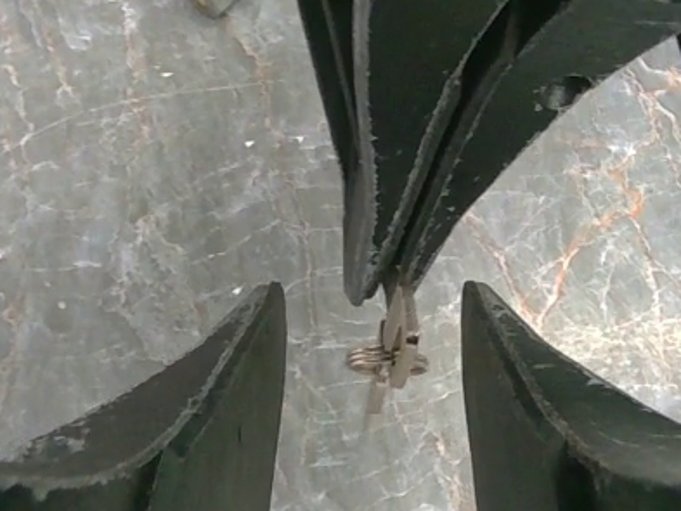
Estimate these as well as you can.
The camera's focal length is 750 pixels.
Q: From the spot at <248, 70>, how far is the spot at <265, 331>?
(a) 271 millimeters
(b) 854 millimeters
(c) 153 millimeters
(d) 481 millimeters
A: (a)
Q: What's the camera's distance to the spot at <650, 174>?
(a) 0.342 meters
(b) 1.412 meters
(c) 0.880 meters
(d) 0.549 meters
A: (a)
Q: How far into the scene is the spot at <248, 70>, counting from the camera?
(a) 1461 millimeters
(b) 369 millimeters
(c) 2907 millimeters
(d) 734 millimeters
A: (b)
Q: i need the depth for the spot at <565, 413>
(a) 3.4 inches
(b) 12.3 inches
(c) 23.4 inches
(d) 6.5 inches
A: (a)
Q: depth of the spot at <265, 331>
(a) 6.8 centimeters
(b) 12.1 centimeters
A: (b)
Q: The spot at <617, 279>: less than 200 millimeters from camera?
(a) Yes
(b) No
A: (b)
